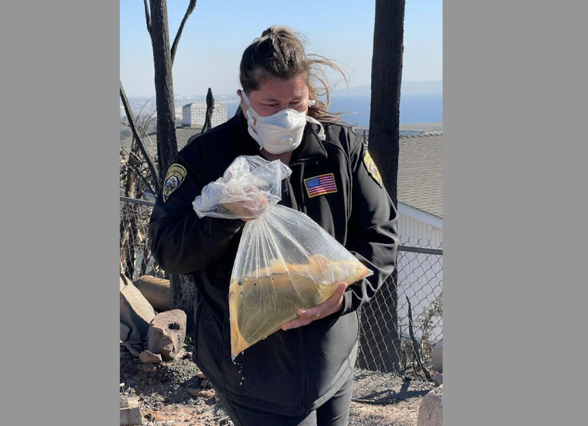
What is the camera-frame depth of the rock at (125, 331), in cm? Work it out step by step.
Edge pixels: (122, 322), (122, 342)
Real size across the view ≈ 14.5 cm
Size in pixels = 342 − 322 = 20 px
Focal length ≈ 600 px
Depth = focal length × real size / size in pixels = 600 × 14.5 / 20 = 435.0 cm
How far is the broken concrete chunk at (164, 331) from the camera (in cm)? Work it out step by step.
Edge pixels: (167, 311), (167, 360)
Real size across the view ≈ 36.2 cm
Size in pixels = 360 − 311 = 49 px
Depth = focal length × real size / size in pixels = 600 × 36.2 / 49 = 443.3 cm
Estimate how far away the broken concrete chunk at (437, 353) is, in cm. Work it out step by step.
Edge pixels: (442, 338), (441, 373)
Real size across the view ≈ 24.9 cm
Size in pixels = √((442 − 441)² + (373 − 338)²) = 35 px
Depth = focal length × real size / size in pixels = 600 × 24.9 / 35 = 426.9 cm
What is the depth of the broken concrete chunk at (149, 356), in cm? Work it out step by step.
Edge pixels: (139, 354), (162, 361)
Real size across the view ≈ 17.1 cm
Size in pixels = √((162 − 139)² + (361 − 354)²) = 24 px
Depth = focal length × real size / size in pixels = 600 × 17.1 / 24 = 427.5 cm
